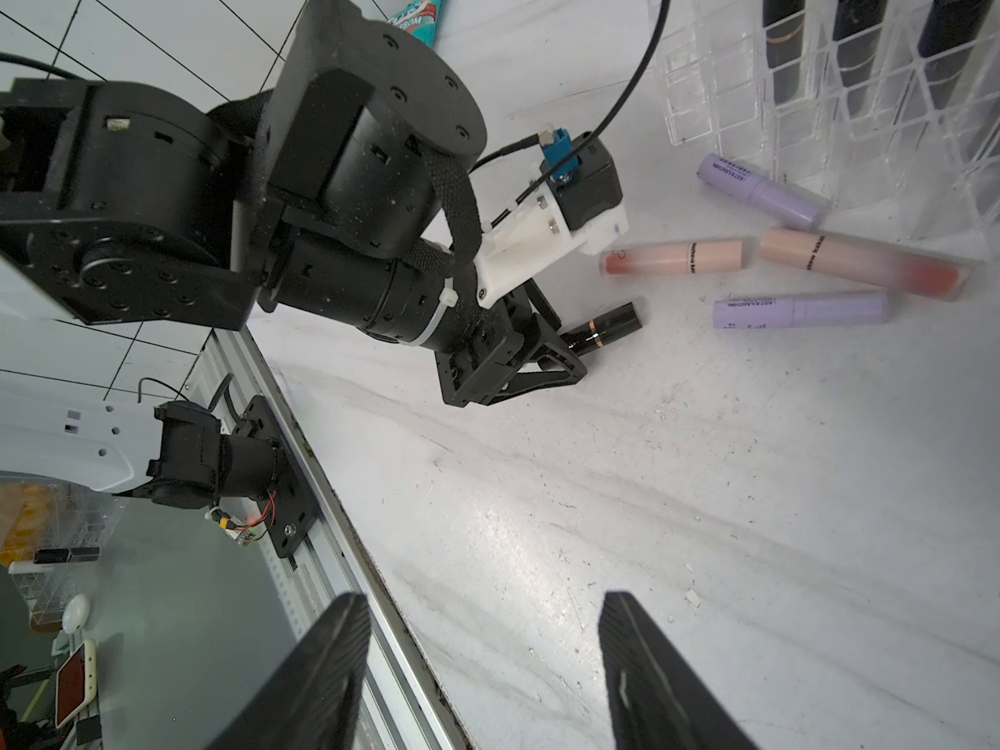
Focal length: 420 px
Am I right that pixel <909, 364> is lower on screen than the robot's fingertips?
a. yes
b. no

b

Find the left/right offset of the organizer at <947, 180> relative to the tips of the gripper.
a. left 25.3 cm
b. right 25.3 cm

b

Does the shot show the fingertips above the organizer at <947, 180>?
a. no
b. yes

a

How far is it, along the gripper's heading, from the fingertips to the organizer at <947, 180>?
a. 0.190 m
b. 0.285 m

a

